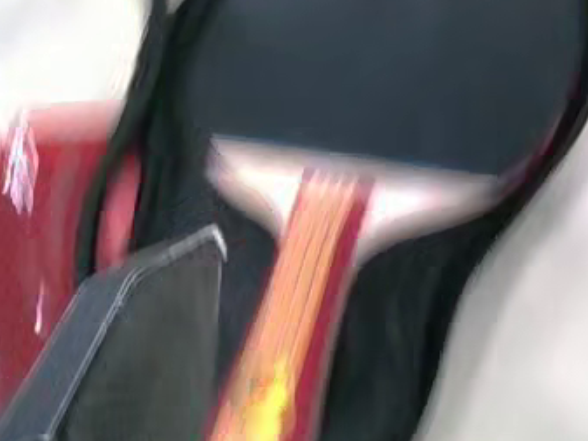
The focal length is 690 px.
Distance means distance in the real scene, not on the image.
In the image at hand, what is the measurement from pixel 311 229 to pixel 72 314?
0.147m

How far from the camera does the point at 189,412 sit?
88 mm

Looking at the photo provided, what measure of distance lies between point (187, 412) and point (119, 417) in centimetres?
1.6

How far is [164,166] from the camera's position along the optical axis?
9.65 inches

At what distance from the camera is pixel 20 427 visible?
66 mm

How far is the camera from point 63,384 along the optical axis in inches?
2.71

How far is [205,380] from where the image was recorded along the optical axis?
3.79 inches

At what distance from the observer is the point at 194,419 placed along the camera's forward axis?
0.089 metres

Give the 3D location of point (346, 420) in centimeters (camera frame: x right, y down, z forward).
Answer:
(1.5, 5.7, 19.8)

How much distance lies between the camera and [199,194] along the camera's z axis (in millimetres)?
238

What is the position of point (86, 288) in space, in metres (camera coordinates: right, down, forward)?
(-0.024, 0.008, 0.085)

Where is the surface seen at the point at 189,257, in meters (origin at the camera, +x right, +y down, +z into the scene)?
(-0.014, 0.005, 0.098)

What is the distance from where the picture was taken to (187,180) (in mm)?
241

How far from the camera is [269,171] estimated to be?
0.779 ft
